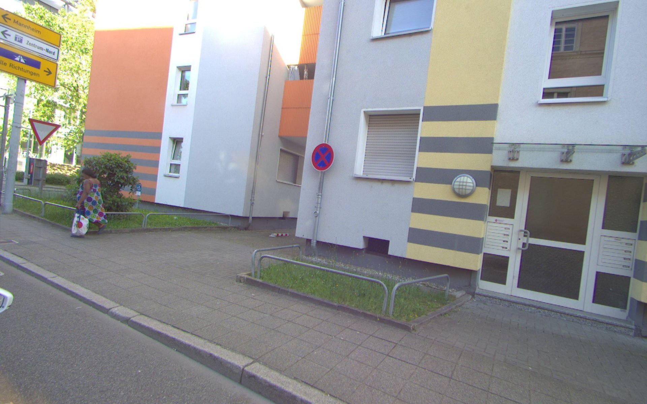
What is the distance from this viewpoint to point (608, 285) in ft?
17.0

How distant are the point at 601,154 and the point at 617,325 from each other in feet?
7.96

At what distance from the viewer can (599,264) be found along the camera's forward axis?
5.22 metres

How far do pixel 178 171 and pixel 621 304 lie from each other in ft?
45.6

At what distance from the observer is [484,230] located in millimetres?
5791

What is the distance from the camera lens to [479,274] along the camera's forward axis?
585 cm

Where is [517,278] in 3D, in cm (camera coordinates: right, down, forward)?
(335, 114, 580)

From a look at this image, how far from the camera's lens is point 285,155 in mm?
14493

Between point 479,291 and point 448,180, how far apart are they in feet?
6.39

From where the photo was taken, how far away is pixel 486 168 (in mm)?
5688

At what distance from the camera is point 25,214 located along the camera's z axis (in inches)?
372

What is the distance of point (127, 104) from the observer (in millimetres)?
14683

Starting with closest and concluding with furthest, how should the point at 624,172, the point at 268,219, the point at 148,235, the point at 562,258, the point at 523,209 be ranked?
1. the point at 624,172
2. the point at 562,258
3. the point at 523,209
4. the point at 148,235
5. the point at 268,219

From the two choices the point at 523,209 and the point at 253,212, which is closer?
the point at 523,209

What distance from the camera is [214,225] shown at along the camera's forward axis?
37.0 feet

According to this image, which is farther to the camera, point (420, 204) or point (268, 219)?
point (268, 219)

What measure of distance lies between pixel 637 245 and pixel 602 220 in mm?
545

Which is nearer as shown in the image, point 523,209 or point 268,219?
point 523,209

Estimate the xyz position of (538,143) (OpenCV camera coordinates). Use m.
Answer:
(3.46, -1.05, 5.37)

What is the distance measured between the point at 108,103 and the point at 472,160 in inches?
637

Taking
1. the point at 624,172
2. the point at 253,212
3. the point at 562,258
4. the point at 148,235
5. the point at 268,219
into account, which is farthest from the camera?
the point at 268,219

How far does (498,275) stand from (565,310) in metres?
1.06

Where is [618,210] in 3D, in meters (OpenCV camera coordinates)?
(4.51, -0.01, 5.12)
